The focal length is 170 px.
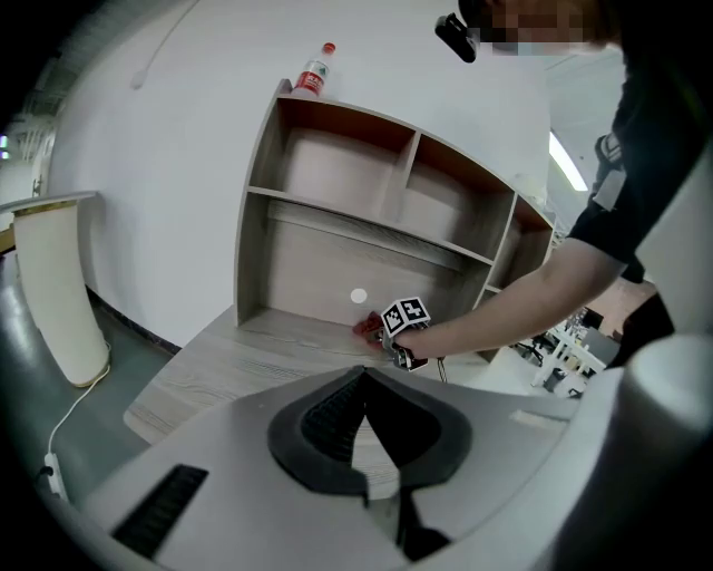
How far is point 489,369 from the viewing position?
1.626 ft

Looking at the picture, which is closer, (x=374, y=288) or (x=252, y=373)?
(x=252, y=373)

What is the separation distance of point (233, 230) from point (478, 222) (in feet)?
2.469

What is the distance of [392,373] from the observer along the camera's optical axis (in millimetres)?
98

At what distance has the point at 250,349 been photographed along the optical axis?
1.083 feet

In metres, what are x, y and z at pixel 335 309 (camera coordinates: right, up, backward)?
(-0.074, -0.081, -0.533)

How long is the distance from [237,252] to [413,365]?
0.483 meters

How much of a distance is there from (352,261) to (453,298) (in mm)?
355

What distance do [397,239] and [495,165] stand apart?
0.455m

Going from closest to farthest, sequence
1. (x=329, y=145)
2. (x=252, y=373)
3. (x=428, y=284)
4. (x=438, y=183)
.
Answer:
(x=252, y=373) → (x=329, y=145) → (x=438, y=183) → (x=428, y=284)

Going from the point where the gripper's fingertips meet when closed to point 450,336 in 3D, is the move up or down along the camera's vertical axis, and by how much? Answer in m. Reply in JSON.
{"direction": "down", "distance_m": 0.042}

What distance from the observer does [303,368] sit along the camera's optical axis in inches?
13.33

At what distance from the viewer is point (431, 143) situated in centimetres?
29.1

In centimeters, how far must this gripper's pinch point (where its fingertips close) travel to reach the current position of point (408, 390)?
4.1

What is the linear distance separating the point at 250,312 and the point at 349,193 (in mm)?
440

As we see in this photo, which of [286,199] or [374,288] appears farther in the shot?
[374,288]

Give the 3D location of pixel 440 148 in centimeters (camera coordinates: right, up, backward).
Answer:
(18.7, 31.0, -30.0)

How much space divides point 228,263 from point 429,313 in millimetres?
688

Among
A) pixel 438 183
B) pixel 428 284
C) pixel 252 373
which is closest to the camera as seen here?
pixel 252 373

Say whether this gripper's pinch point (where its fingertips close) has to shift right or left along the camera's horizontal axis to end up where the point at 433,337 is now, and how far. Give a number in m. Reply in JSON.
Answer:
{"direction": "right", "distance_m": 0.140}

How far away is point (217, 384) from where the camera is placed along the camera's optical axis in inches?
8.89

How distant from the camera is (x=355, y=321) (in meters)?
0.557

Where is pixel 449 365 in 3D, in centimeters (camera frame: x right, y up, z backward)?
(29.8, -26.6, -48.2)

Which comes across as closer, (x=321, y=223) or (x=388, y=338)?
(x=388, y=338)

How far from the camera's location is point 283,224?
431 millimetres

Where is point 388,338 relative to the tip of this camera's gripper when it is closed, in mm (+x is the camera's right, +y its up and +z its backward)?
(62, -76, -277)

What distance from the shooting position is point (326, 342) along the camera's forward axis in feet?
1.458
